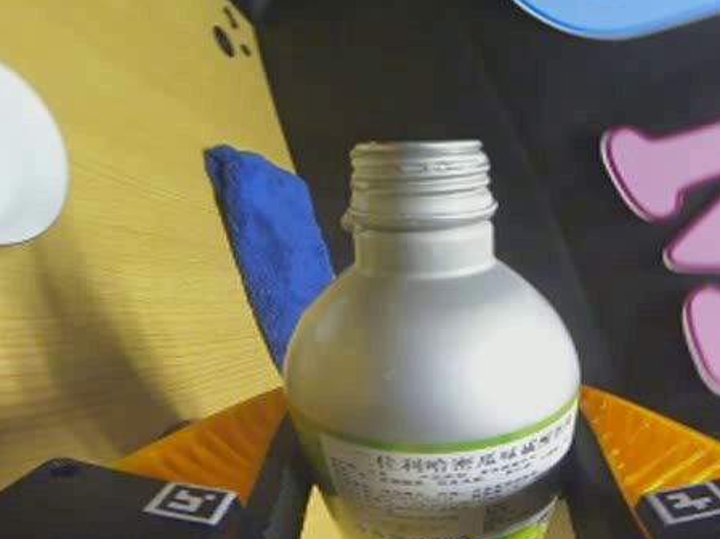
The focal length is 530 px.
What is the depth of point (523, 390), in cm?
9.5
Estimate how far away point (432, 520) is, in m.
0.097
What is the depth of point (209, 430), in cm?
10.9
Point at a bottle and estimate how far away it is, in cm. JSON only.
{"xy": [428, 361], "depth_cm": 9.3}
